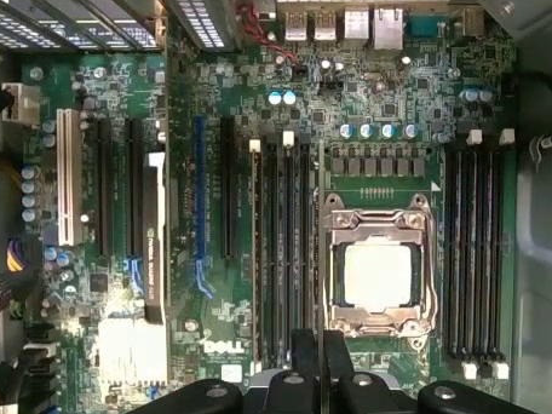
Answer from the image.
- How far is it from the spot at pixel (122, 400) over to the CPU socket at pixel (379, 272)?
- The distance is about 190 millimeters.
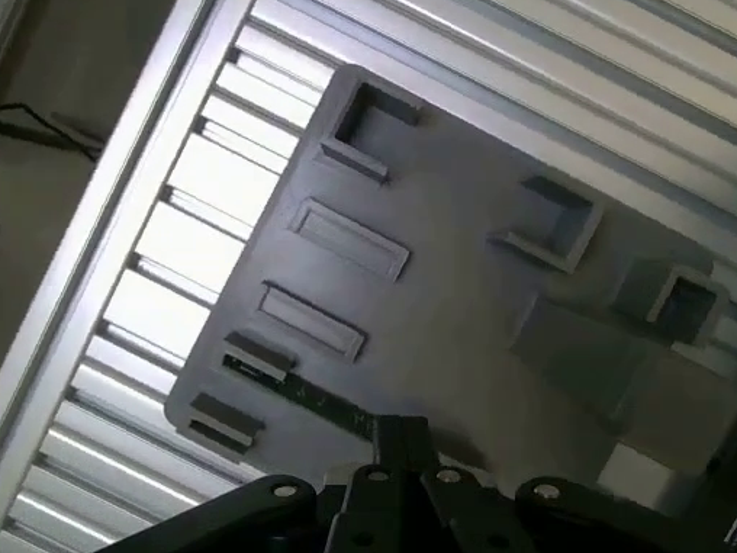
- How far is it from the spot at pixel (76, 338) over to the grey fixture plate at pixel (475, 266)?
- The distance is about 213 millimeters.
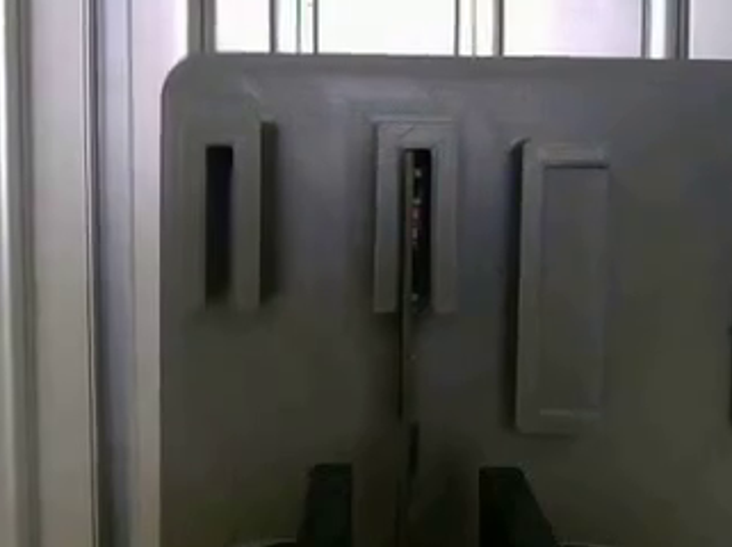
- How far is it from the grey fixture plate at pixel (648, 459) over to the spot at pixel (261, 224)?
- The distance is about 95 millimeters.
